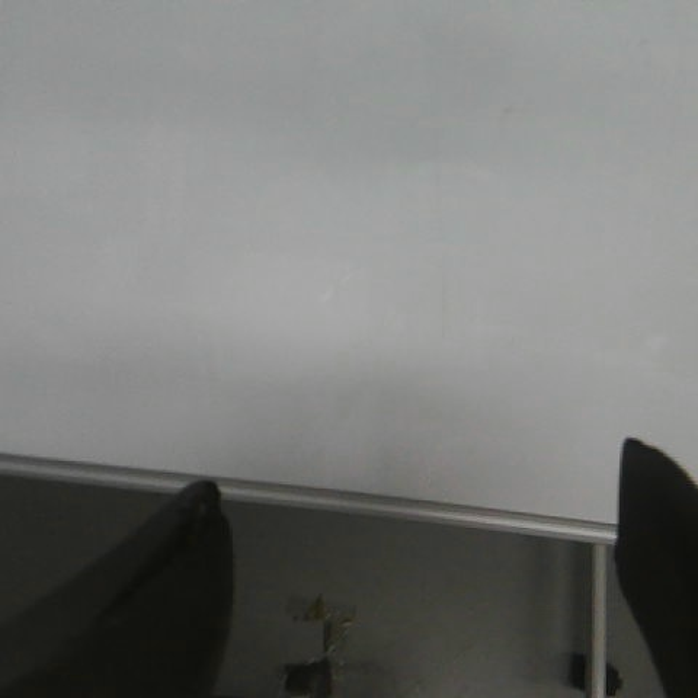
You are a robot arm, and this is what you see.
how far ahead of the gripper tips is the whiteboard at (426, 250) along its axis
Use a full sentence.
The approach depth from the fingertips to the whiteboard at (426, 250) is about 22.0 cm.

